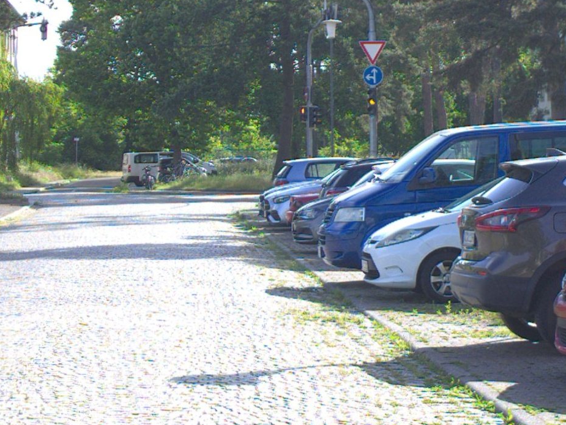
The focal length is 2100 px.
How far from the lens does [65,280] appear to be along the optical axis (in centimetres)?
2578

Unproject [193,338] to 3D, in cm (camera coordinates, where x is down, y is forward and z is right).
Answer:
(105, 1761, -76)

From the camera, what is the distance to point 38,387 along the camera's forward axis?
13.9 metres

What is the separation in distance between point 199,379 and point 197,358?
1.44 metres

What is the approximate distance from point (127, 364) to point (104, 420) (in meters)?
2.95

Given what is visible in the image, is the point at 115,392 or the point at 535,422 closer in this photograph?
the point at 535,422

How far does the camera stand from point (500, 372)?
15.6 meters

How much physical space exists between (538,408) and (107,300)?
9648 millimetres

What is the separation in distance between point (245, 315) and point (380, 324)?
1.48m

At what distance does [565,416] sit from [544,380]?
2.20m

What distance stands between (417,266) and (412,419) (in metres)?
10.1

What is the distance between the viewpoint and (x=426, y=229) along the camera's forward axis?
900 inches

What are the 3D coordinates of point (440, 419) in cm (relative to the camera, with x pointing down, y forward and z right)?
(125, 1285, 96)

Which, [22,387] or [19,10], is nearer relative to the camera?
[22,387]

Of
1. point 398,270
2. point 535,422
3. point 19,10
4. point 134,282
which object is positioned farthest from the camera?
point 19,10

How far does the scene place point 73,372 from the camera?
48.3 feet

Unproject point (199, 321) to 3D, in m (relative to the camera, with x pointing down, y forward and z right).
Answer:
(1.02, 19.79, -0.78)

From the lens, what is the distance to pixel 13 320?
19.6 meters

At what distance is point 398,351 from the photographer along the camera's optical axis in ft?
58.2

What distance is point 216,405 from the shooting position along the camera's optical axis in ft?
42.3

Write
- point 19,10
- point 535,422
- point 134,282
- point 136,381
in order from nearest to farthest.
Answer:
point 535,422, point 136,381, point 134,282, point 19,10

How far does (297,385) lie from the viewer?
1416 cm
